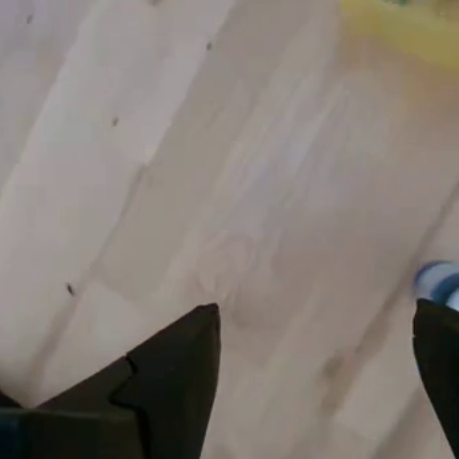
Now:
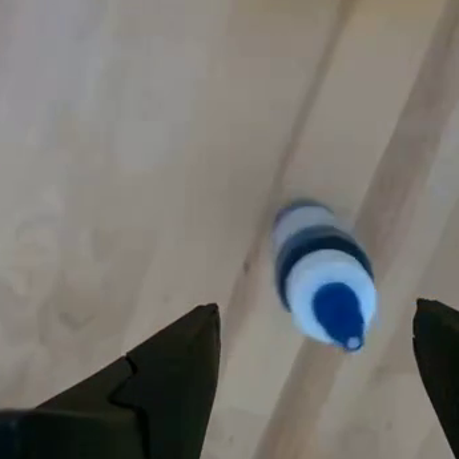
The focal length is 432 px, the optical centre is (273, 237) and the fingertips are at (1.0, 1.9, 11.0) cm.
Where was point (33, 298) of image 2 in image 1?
[218, 296]
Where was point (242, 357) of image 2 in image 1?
[371, 379]
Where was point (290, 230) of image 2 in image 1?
[439, 275]
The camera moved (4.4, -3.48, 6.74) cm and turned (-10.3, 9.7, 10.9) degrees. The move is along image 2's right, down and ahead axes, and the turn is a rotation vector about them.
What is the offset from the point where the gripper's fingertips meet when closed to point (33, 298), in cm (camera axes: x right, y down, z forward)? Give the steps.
Same point in image 1: (218, 296)
Lens distortion: small
With the camera's turn undone = (218, 296) rotated by (10.3, -9.7, -10.9) degrees = (148, 236)
Disparity in x = 148 - 33 = 115 px
Pixels from centre = 148 - 273 = -125 px
Depth = (focal length * move right - pixels from centre * move ahead) / disparity = (432 * 4.4 - (-125) * 6.74) / 115 = (1900.8 - (-842.5)) / 115 = 2743.3 / 115 = 23.9 cm
Right of the camera = (x - centre x) * depth / focal length = (33 - 273) * 23.9 / 432 = -13.3 cm
Down from the camera = (y - centre y) * depth / focal length = (298 - 237) * 23.9 / 432 = 3.4 cm
From the fingertips = (right, down, depth) - fingertips = (-13.3, 3.4, 23.9) - (1.0, 1.9, 11.0) = (-14.3, 1.5, 12.9) cm
Between the fingers? no
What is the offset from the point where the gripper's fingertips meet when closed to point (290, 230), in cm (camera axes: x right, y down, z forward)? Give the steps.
Same point in image 1: (439, 275)
Lens distortion: small
With the camera's turn undone = (439, 275) rotated by (10.3, -9.7, -10.9) degrees = (357, 173)
Disparity in x = 357 - 290 = 67 px
Pixels from centre = 357 - 273 = 84 px
Depth = (focal length * move right - pixels from centre * move ahead) / disparity = (432 * 4.4 - 84 * 6.74) / 67 = (1900.8 - 566.16) / 67 = 1334.64 / 67 = 19.9 cm
Right of the camera = (x - centre x) * depth / focal length = (290 - 273) * 19.9 / 432 = 0.8 cm
Down from the camera = (y - centre y) * depth / focal length = (230 - 237) * 19.9 / 432 = -0.3 cm
From the fingertips = (right, down, depth) - fingertips = (0.8, -0.3, 19.9) - (1.0, 1.9, 11.0) = (-0.2, -2.2, 8.9) cm
Between the fingers? no
